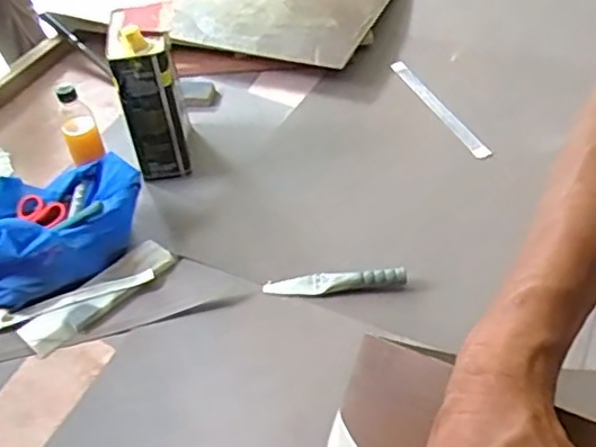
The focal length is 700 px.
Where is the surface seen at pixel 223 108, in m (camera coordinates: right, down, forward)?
(-0.145, -0.224, 1.374)

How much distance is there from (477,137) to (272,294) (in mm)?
527

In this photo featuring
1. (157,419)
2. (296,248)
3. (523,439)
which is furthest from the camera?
(296,248)

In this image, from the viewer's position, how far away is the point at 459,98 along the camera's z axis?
1.38m

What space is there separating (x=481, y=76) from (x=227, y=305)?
2.436 feet

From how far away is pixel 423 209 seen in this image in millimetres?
1196

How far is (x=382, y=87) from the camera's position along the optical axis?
4.622 ft

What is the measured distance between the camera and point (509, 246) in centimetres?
103.5

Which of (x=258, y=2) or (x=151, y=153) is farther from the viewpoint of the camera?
(x=258, y=2)

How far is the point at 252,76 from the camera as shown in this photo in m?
1.43

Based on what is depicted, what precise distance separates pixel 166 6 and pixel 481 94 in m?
0.63

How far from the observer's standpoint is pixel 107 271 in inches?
40.73

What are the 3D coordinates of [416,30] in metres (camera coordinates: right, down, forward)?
(0.253, -0.411, 1.496)

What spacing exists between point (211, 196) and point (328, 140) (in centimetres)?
27.6

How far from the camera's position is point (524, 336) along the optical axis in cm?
27.1

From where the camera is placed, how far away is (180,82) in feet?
4.48

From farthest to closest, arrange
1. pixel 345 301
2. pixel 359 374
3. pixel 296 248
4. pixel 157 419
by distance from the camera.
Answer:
pixel 296 248, pixel 345 301, pixel 157 419, pixel 359 374

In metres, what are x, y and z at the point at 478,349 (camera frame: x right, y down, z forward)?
(0.073, 0.051, 0.280)

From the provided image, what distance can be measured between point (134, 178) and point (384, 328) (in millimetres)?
444

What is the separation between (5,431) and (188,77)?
759 mm

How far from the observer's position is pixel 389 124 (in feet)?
4.42

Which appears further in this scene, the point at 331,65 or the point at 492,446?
the point at 331,65

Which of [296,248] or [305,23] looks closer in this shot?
[296,248]
